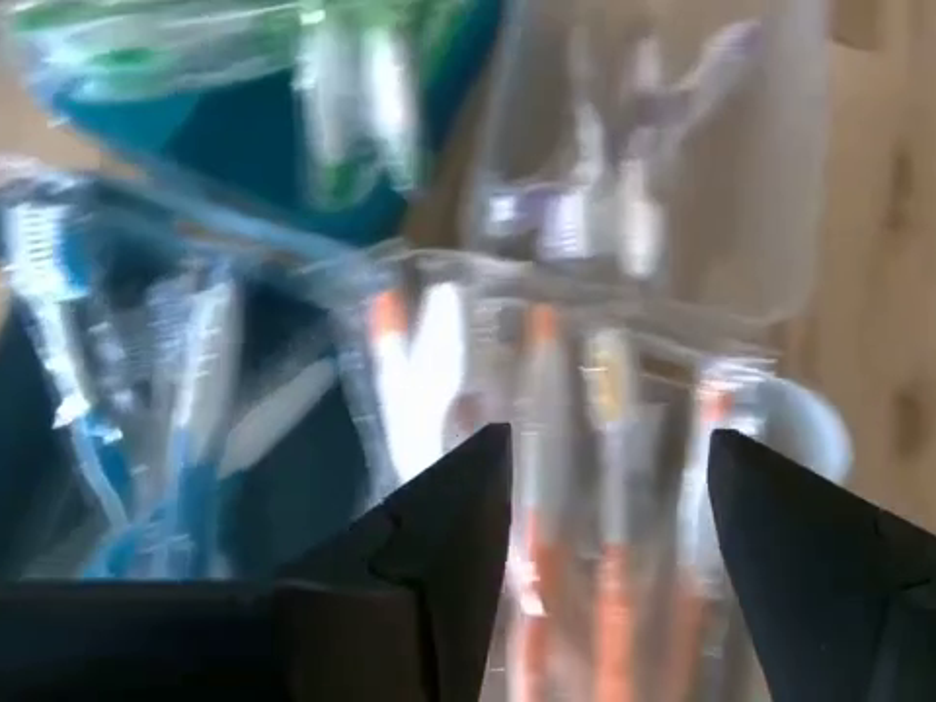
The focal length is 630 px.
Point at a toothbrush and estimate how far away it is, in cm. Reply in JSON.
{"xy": [51, 272], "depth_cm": 18.8}
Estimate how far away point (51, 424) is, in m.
0.213
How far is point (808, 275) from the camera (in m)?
0.302
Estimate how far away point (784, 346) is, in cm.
29.2
